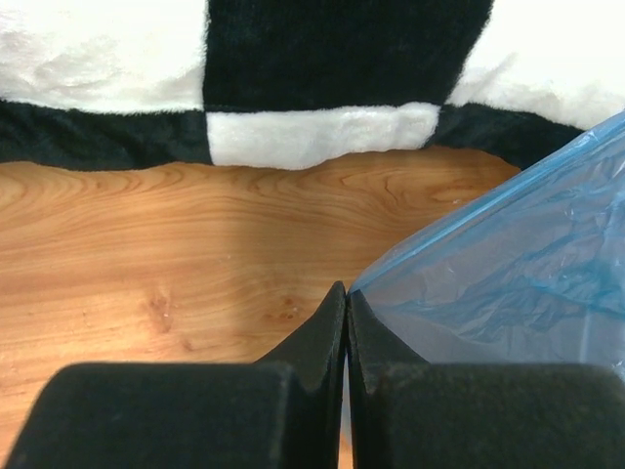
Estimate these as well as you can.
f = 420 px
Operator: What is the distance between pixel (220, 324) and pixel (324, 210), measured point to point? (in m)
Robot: 0.121 m.
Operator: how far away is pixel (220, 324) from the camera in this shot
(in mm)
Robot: 313 mm.
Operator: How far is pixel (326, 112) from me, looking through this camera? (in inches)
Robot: 9.7 in.
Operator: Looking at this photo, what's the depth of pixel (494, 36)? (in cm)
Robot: 23.7 cm.
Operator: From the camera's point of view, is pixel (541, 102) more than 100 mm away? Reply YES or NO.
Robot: YES.
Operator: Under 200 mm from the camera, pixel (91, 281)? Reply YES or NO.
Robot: NO.
